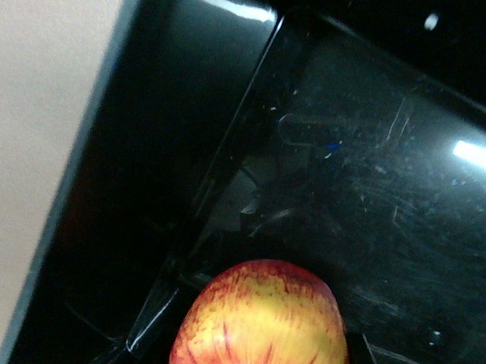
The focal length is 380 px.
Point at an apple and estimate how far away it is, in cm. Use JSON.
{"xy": [258, 357], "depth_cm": 12.3}
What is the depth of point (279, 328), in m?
0.126
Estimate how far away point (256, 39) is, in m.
0.165
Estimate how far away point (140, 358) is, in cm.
13.4
